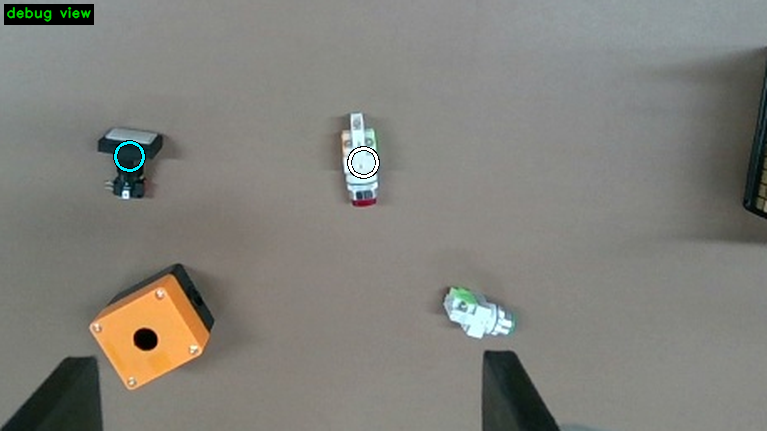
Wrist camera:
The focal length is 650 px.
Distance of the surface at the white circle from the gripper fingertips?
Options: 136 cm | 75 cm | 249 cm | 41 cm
41 cm
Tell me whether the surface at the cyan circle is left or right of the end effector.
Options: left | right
left
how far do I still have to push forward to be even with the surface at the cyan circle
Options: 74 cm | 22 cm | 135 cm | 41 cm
41 cm
